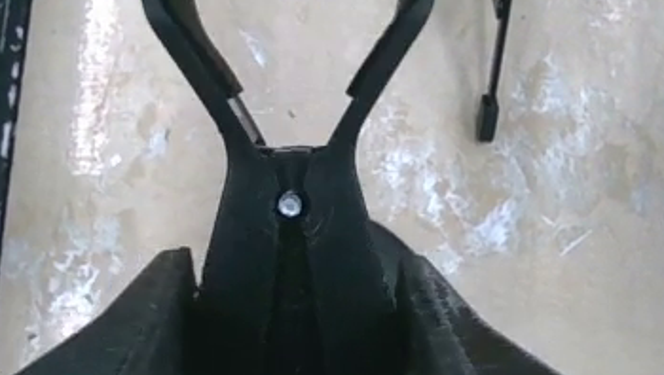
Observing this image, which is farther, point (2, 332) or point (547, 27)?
point (547, 27)

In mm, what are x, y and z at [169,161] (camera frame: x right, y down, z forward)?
(-81, -13, 408)

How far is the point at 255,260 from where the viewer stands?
11.6 cm

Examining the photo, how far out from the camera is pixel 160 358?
0.304ft

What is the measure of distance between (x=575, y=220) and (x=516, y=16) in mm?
109

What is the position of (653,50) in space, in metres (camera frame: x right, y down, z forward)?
(0.163, -0.070, 0.422)

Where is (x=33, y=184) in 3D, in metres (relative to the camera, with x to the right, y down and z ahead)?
(-0.149, -0.002, 0.405)

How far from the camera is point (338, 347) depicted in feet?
0.37

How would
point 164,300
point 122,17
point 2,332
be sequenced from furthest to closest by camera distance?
point 122,17
point 2,332
point 164,300

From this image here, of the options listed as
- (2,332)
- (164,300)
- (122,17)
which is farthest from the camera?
(122,17)

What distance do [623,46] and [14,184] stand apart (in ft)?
1.03

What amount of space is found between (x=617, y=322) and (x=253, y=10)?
0.24 metres

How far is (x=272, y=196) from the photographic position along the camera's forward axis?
0.12m

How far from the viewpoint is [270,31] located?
0.42 m

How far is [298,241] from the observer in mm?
118

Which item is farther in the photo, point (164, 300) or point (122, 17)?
point (122, 17)

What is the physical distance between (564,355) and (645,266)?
0.193 ft

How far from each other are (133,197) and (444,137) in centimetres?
15.7

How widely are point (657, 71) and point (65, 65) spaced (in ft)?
0.99

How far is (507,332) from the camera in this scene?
1.283 ft

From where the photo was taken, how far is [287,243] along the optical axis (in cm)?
11.8

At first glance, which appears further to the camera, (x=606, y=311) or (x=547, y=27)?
(x=547, y=27)

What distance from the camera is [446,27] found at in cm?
42.4
